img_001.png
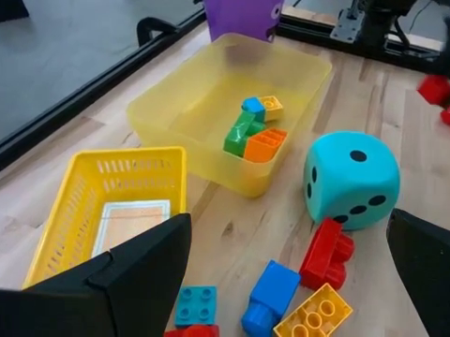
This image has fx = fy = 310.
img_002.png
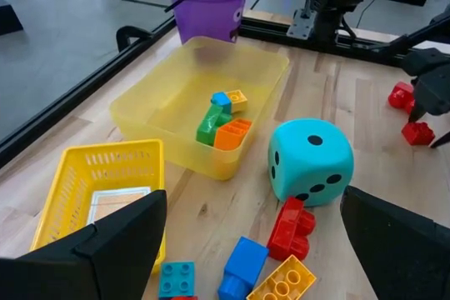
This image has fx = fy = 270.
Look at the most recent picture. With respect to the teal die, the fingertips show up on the left side of the frame.
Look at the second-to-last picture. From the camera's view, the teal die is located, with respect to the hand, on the right.
